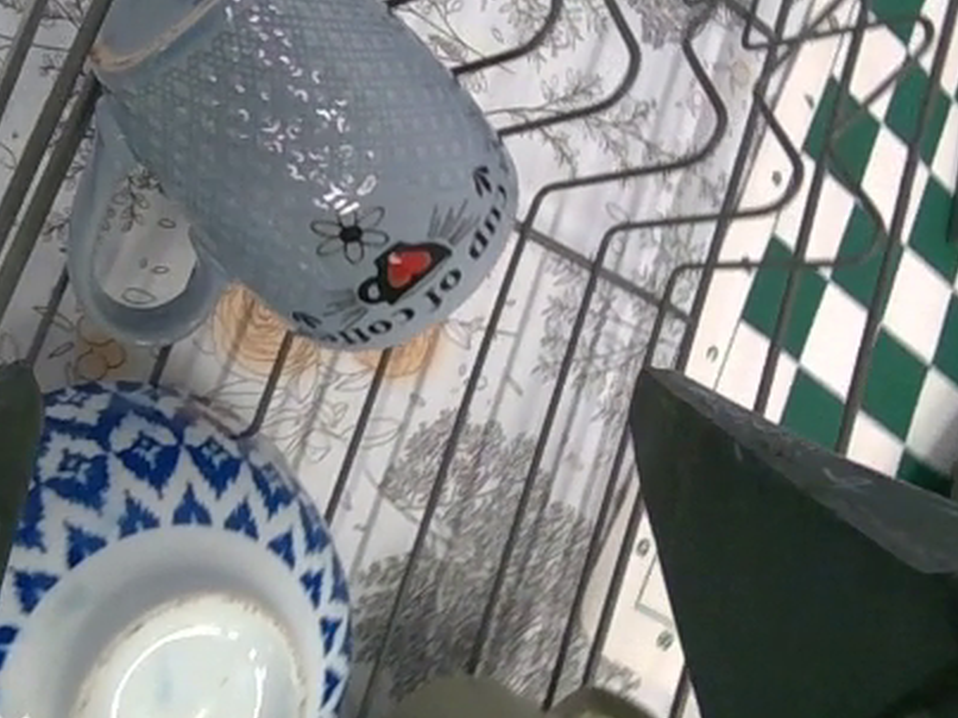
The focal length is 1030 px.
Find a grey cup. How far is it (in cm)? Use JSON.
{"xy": [288, 158], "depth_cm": 19.5}
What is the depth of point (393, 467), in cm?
31.0
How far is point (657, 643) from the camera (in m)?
0.36
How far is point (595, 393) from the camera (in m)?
0.35
